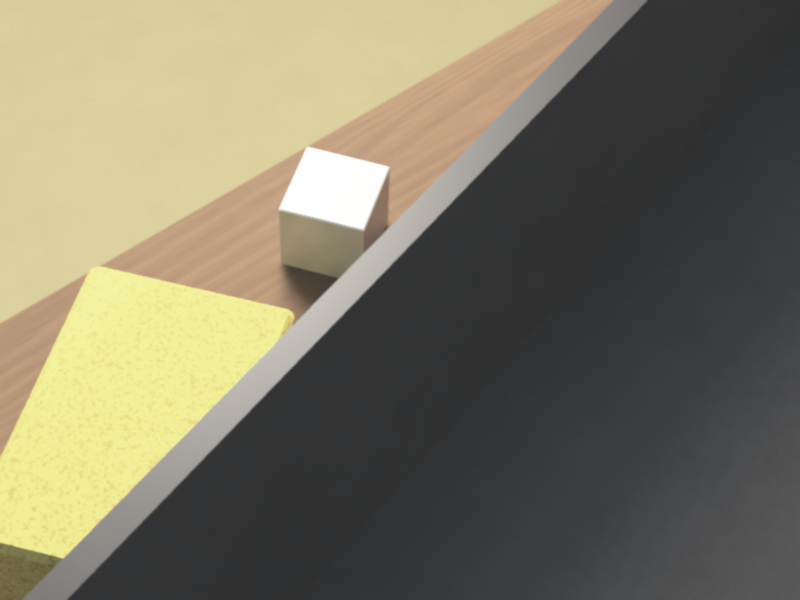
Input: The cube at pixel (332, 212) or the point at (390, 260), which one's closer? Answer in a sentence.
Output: That would be the point at (390, 260).
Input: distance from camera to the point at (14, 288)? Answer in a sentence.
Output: It's about 134.9 centimeters away.
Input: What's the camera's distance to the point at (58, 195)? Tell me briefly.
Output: 140.6 centimeters.
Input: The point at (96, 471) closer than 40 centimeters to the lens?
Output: nope
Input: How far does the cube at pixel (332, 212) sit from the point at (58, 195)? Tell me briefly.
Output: Best guess: 86.9 centimeters.
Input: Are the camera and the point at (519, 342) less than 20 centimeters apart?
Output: nope
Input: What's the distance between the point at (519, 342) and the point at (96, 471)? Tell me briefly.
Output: About 14.8 centimeters, straight-line.
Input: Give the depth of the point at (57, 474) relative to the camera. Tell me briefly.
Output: Somewhere near 49.8 centimeters.
